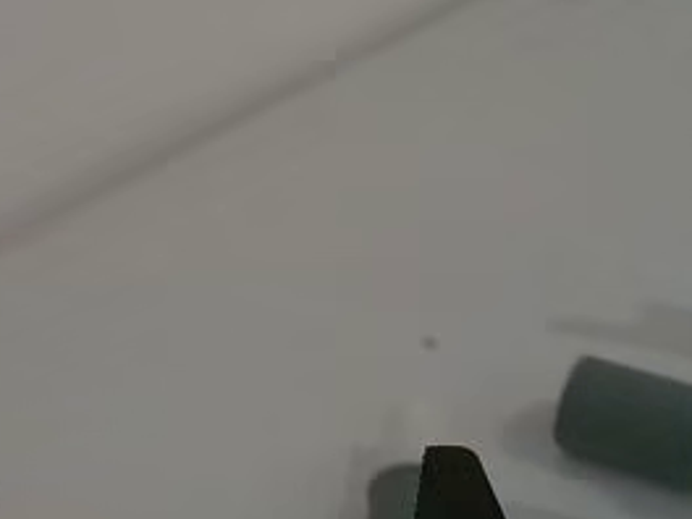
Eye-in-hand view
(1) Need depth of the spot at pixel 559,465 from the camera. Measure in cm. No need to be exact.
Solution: 30
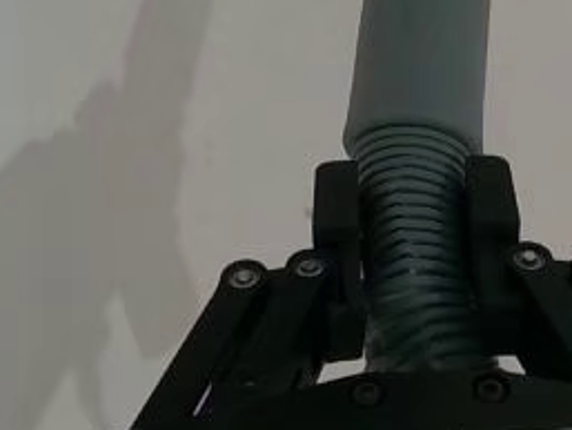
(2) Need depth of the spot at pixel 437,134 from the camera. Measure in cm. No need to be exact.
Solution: 16
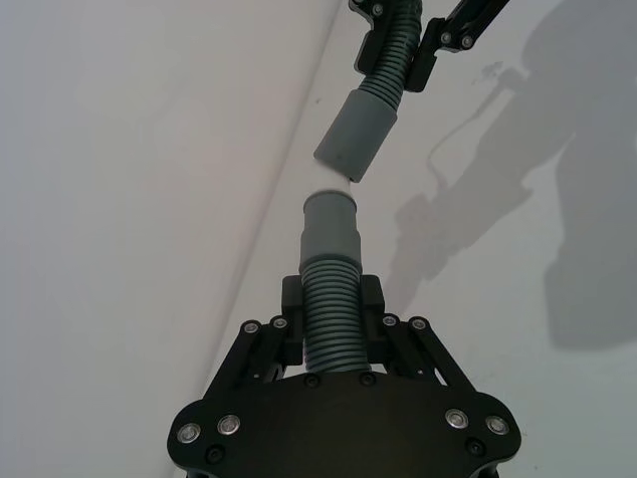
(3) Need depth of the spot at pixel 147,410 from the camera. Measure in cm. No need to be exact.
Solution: 43
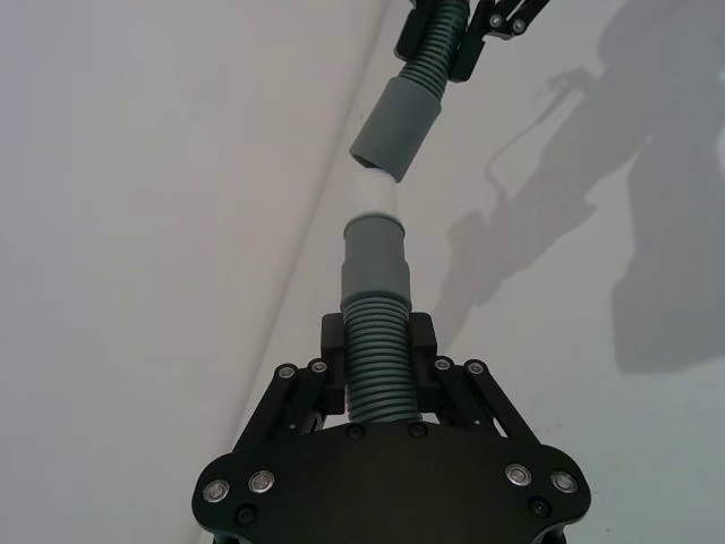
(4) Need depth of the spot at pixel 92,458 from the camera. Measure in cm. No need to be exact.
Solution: 36
